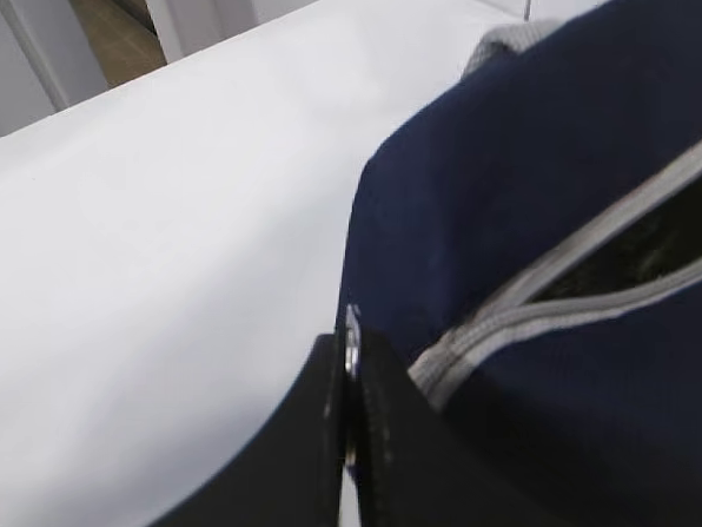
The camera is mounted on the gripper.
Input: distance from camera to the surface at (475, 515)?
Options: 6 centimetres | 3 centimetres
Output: 6 centimetres
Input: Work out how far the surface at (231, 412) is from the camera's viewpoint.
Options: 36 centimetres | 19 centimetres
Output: 36 centimetres
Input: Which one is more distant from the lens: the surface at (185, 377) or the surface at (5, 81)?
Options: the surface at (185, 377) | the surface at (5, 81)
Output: the surface at (5, 81)
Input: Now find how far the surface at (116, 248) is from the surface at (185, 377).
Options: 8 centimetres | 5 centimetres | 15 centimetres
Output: 15 centimetres
